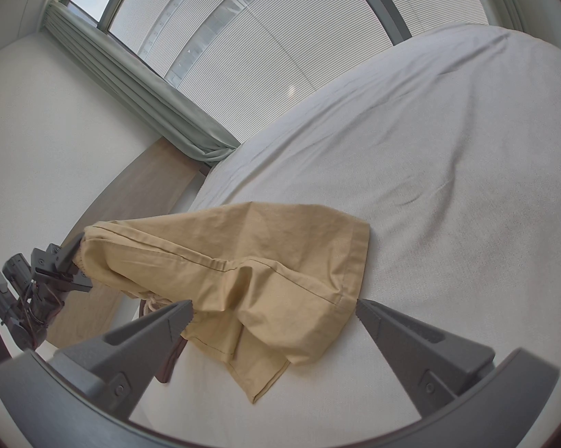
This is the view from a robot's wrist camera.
Q: Is the distance from the camera to the spot at pixel (426,181) greater than the distance to the spot at pixel (141,236)?
A: no
Q: Under 200 millimetres from the camera, the spot at pixel (399,110)?
A: no
Q: I want to know how far the spot at pixel (411,212) is from the camera.
A: 186 millimetres
